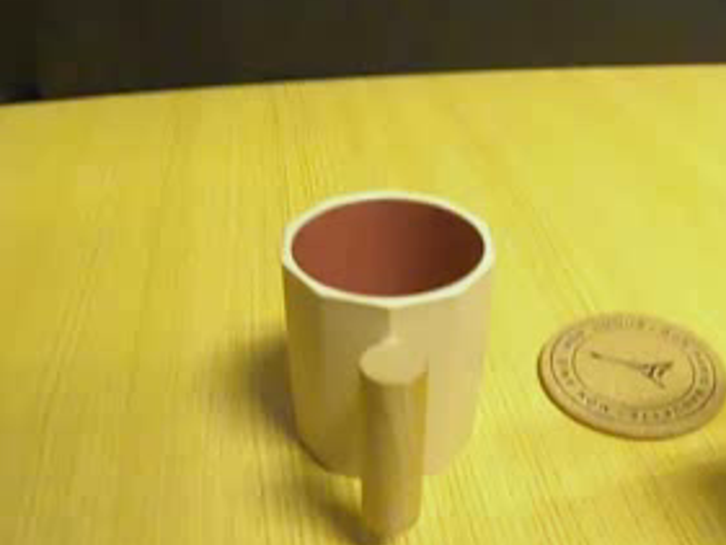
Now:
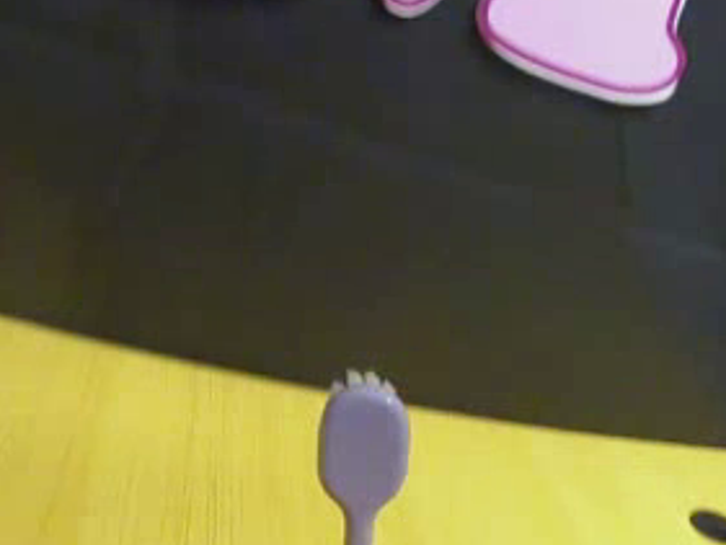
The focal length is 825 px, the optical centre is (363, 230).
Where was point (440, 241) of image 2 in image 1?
out of view
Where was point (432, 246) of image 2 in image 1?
out of view
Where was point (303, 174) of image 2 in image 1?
out of view
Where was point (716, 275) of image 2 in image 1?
out of view
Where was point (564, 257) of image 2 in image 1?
out of view
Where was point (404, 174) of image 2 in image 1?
out of view
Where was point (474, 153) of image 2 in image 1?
out of view
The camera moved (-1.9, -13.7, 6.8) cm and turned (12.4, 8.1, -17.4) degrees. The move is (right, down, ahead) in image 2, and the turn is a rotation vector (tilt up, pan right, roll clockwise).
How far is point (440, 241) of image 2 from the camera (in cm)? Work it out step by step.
Match in image 1: out of view, so can't triangulate
Estimated depth ≈ 55.6 cm
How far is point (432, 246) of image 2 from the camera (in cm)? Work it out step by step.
Match in image 1: out of view, so can't triangulate
Estimated depth ≈ 55.8 cm
